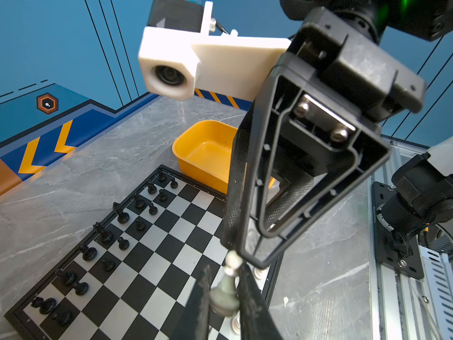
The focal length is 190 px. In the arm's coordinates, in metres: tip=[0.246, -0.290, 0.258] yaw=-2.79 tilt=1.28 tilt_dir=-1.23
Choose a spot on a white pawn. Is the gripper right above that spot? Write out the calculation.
White pawn: pixel (224, 294)
Going straight down, the gripper lands at: (223, 276)
Error right in the image ~ 0.000 m
Error up in the image ~ -0.009 m
Image right, in the arm's axes = (cos(yaw), sin(yaw)) = (cos(-2.79), sin(-2.79)) = (-0.939, -0.344)
Image up, in the arm's axes = (-sin(yaw), cos(yaw)) = (0.344, -0.939)
Move = error right * image right + error up * image up = 0.000 * (-0.939, -0.344) + (-0.009) * (0.344, -0.939) = (-0.003, 0.008) m
Target = tip + move = (0.246, -0.290) + (-0.003, 0.008) = (0.243, -0.282) m
Distance to move = sqrt((-0.003)**2 + 0.008**2) = 0.009 m
Lined up (within 0.02 m)? 0.009 < 0.02, so yes
